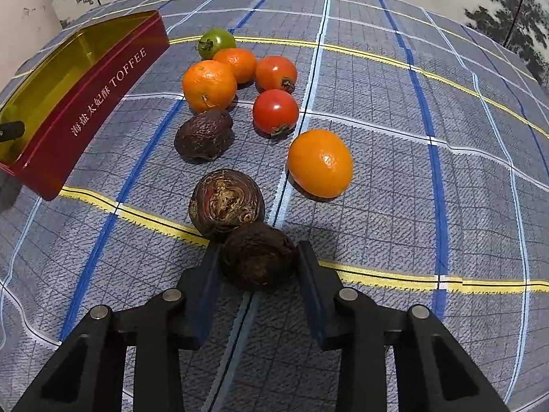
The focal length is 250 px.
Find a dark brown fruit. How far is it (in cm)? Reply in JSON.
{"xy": [204, 136], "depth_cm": 14.1}
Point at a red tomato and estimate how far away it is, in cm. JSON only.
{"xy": [274, 107], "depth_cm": 15.0}
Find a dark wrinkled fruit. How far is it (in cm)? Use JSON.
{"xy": [227, 200], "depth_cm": 11.9}
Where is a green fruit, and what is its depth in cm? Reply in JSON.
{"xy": [216, 39], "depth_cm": 19.6}
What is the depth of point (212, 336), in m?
0.107
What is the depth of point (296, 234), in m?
0.133
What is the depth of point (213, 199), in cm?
12.0
